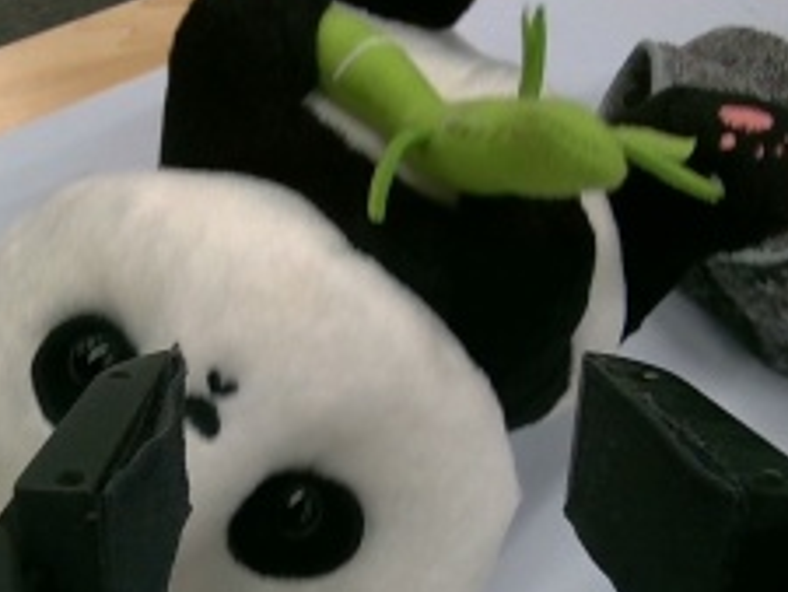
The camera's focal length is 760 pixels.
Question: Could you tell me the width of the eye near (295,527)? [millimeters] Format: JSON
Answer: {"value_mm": 27}

